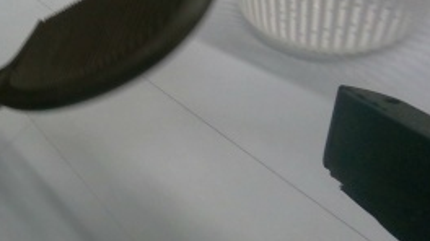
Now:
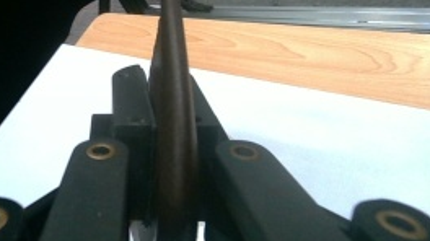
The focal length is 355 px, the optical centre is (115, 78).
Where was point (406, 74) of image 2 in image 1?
out of view
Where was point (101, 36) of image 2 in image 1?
out of view
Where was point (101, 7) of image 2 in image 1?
out of view
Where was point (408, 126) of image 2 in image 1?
out of view
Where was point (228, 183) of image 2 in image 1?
on the gripper
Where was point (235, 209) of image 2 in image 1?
on the gripper
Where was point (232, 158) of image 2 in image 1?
on the gripper
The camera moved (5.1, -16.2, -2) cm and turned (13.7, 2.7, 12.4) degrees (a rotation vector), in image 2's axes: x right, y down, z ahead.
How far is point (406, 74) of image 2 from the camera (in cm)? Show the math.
Same point in image 1: out of view, so can't triangulate
Depth ≈ 32.6 cm
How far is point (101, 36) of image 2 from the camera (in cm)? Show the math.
Same point in image 1: out of view, so can't triangulate
Depth ≈ 60.6 cm
